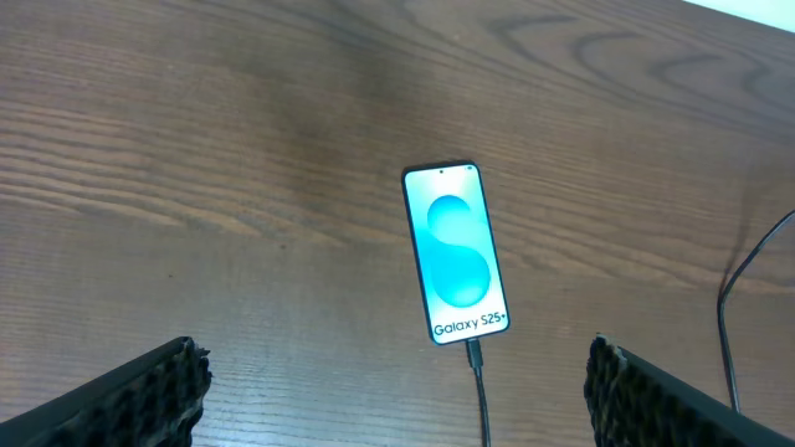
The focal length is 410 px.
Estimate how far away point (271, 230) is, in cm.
34.0
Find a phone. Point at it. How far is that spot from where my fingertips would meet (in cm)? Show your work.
Where the fingertips would meet: at (396, 366), depth: about 9.5 cm
Phone: at (465, 302), depth: about 35.8 cm
Ahead = object depth - fingertip depth = 35.8 - 9.5 = 26.3 cm
Right of the fingertips: about 5.8 cm
Down from the fingertips: about 3.6 cm
Total distance = sqrt(ahead^2 + right^2 + down^2) = sqrt(26.3^2 + 5.8^2 + 3.6^2) = 27.2 cm
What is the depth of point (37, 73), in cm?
32.0
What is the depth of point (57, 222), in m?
0.31
